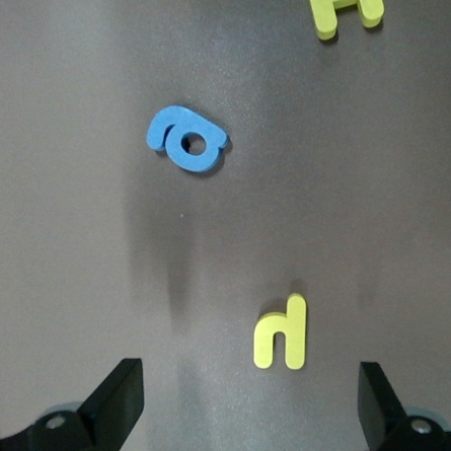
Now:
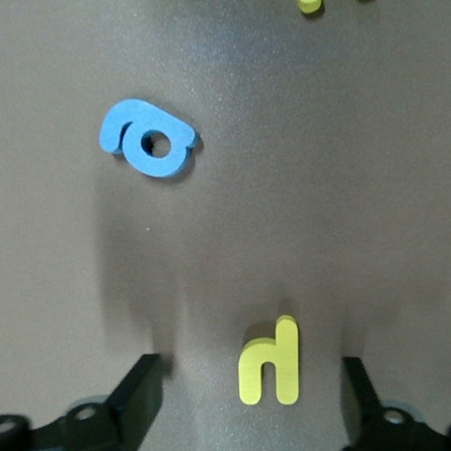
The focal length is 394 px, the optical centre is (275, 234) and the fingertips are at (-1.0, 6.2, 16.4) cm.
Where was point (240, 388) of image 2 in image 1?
[255, 354]
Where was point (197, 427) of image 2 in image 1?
[215, 388]
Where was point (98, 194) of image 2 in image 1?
[141, 184]
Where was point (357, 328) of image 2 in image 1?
[356, 308]
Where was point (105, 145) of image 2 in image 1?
[151, 143]
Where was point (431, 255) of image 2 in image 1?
[421, 247]
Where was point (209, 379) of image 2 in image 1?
[227, 346]
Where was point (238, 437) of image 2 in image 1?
[250, 398]
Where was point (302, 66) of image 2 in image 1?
[318, 83]
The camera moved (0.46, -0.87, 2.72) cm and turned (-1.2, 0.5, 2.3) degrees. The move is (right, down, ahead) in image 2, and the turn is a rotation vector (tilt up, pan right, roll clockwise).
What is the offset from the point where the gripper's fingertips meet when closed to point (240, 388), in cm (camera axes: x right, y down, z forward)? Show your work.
In image 1: (255, 354)
Lens distortion: small
With the camera's turn undone = (255, 354) rotated by (1.2, -0.5, -2.3) degrees = (256, 346)
Parallax in y = 346 - 388 = -42 px
Pixels from centre = 346 - 234 = 112 px
Depth = (focal length · move down - pixels from centre · move ahead) / parallax = (394 · (-0.87) - 112 · 2.72) / (-42) = (-342.78 - 304.64) / (-42) = -647.42 / (-42) = 15.4 cm
Right of the camera = (x - centre x) · depth / focal length = (240 - 275) · 15.4 / 394 = -1.4 cm
Down from the camera = (y - centre y) · depth / focal length = (388 - 234) · 15.4 / 394 = 6.0 cm
Offset = (right, down, depth) - fingertips = (-1.4, 6.0, 15.4) - (-1.0, 6.2, 16.4) = (-0.4, -0.2, -1.0) cm
Would closing now pinch that exact spot? yes
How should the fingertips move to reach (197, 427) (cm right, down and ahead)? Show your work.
In image 1: (215, 388)
Lens distortion: small
With the camera's turn undone = (215, 388) rotated by (1.2, -0.5, -2.3) degrees = (218, 381)
Parallax in y = 381 - 427 = -46 px
Pixels from centre = 381 - 234 = 147 px
Depth = (focal length · move down - pixels from centre · move ahead) / parallax = (394 · (-0.87) - 147 · 2.72) / (-46) = (-342.78 - 399.84) / (-46) = -742.62 / (-46) = 16.1 cm
Right of the camera = (x - centre x) · depth / focal length = (197 - 275) · 16.1 / 394 = -3.2 cm
Down from the camera = (y - centre y) · depth / focal length = (427 - 234) · 16.1 / 394 = 7.9 cm
Offset = (right, down, depth) - fingertips = (-3.2, 7.9, 16.1) - (-1.0, 6.2, 16.4) = (-2.2, 1.7, -0.3) cm
Would closing now pinch that exact spot? maybe
